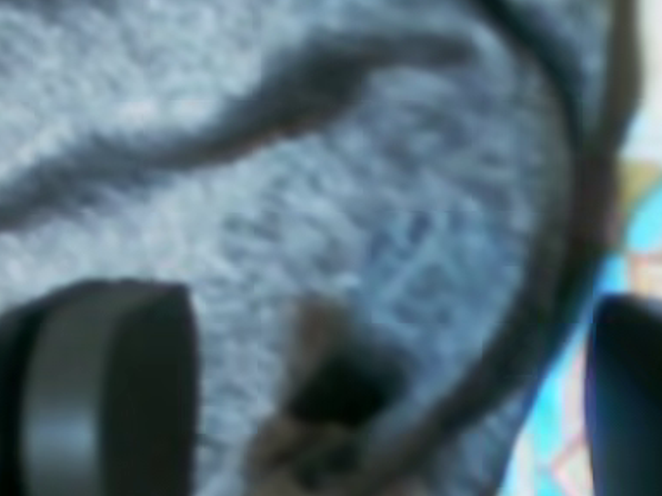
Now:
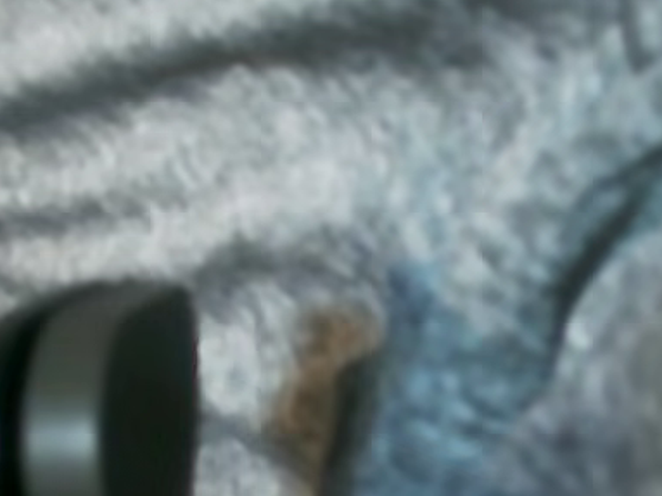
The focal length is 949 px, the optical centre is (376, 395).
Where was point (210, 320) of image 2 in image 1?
hidden
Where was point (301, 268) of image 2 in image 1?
hidden
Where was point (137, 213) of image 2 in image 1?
out of view
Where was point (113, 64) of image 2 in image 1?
out of view
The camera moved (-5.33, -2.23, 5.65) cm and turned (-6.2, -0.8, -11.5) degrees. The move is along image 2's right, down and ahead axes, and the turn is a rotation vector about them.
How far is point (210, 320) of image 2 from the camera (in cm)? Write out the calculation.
Match in image 1: hidden, so can't triangulate
Depth by eye ≈ 16.6 cm
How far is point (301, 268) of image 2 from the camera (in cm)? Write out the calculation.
Match in image 1: hidden, so can't triangulate
Depth by eye ≈ 14.8 cm
